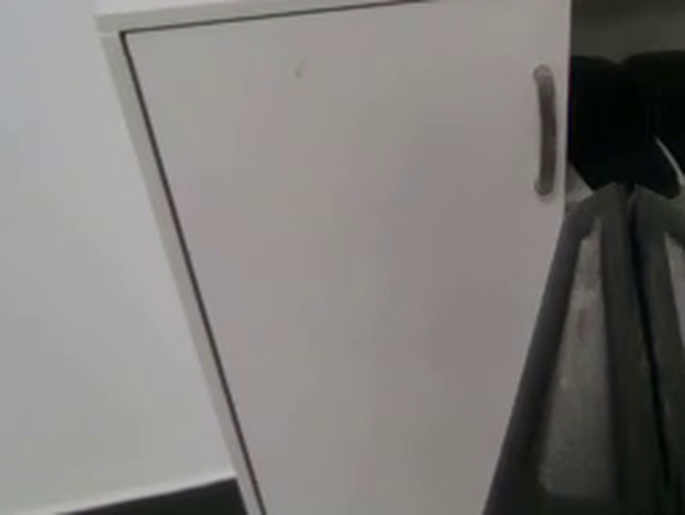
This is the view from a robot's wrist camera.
Between the point at [308, 438] and the point at [202, 298], how far is it (centimetres)? Round it. Format: JSON

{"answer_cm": 15}

Of the two, the point at [308, 438] and the point at [124, 46], which is closest to the camera? Format: JSON

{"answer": "point at [124, 46]"}

How much distance lies between the point at [434, 57] and the point at [655, 118], point to point (centimetres)? Round it. Format: JSON

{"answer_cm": 28}

